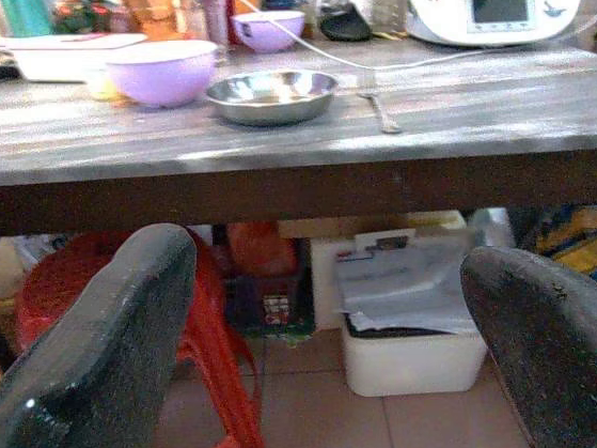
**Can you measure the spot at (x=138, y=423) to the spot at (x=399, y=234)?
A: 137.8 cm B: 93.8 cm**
B

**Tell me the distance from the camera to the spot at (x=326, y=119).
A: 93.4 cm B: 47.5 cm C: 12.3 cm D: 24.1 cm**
B

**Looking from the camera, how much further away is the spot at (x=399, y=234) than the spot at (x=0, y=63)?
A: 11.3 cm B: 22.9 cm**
B

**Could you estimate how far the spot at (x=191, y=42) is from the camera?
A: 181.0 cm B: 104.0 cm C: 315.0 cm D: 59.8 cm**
D

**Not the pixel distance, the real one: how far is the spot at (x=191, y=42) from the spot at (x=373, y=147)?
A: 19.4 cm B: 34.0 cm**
B

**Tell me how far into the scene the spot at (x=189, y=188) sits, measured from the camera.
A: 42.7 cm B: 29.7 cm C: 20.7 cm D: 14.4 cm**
A

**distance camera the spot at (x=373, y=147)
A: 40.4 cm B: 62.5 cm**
A

